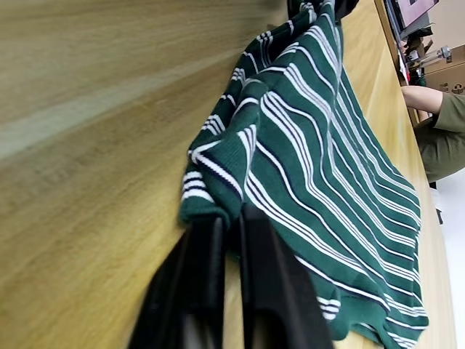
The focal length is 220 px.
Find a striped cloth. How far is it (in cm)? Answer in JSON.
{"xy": [286, 145], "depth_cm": 12.2}
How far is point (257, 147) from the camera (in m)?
0.112
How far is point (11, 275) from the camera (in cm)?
5.2
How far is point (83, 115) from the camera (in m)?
0.070
